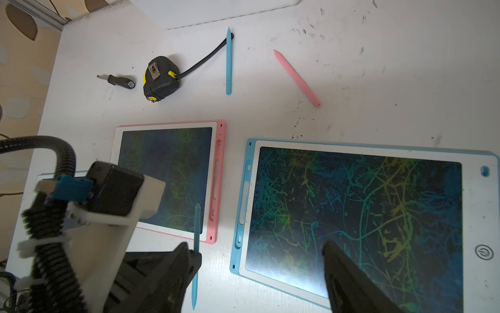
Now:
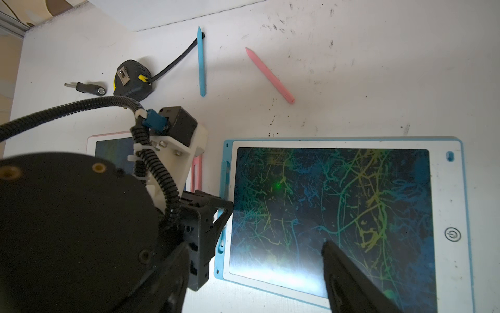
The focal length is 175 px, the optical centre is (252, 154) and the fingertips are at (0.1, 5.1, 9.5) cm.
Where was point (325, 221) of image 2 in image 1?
[346, 227]
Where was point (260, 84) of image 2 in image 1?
[287, 86]
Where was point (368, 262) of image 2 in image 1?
[390, 271]
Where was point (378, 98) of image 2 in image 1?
[408, 107]
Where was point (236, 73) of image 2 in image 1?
[263, 74]
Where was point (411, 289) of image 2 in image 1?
[435, 304]
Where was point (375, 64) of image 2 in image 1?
[406, 73]
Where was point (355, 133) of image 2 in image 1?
[382, 141]
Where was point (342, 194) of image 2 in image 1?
[366, 201]
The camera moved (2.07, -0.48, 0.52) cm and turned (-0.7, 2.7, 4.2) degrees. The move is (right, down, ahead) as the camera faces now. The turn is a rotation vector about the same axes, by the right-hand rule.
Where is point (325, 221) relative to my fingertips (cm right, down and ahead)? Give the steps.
Same point in image 1: (346, 227)
Lens distortion: small
Without the rotation = (346, 227) rotated by (0.7, -2.7, -4.2) degrees = (340, 216)
Shift in x = 340 - 325 = 15 px
Pixels from centre = 340 - 252 = 88 px
Depth = (focal length * move right - pixels from centre * move ahead) / shift = (175 * 2.07 - 88 * 0.52) / 15 = (362.25 - 45.76) / 15 = 316.49 / 15 = 21.1 cm
Right of the camera: about 8.8 cm
Down from the camera: about 7.6 cm
From the fingertips = (right, down, depth) - fingertips = (8.8, 7.6, 21.1) - (0.1, 5.1, 9.5) = (8.7, 2.5, 11.6) cm
Is that point where the fingertips would close? no
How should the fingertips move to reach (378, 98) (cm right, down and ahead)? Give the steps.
Same point in image 1: (408, 107)
Lens distortion: small
Without the rotation = (408, 107) rotated by (0.7, -2.7, -4.2) degrees = (391, 96)
Shift in x = 391 - 378 = 13 px
Pixels from centre = 391 - 252 = 139 px
Depth = (focal length * move right - pixels from centre * move ahead) / shift = (175 * 2.07 - 139 * 0.52) / 13 = (362.25 - 72.28) / 13 = 289.97 / 13 = 22.3 cm
Right of the camera: about 16.1 cm
Down from the camera: about -6.6 cm
From the fingertips = (right, down, depth) - fingertips = (16.1, -6.6, 22.3) - (0.1, 5.1, 9.5) = (16.0, -11.7, 12.8) cm
Is that point where the fingertips would close? no
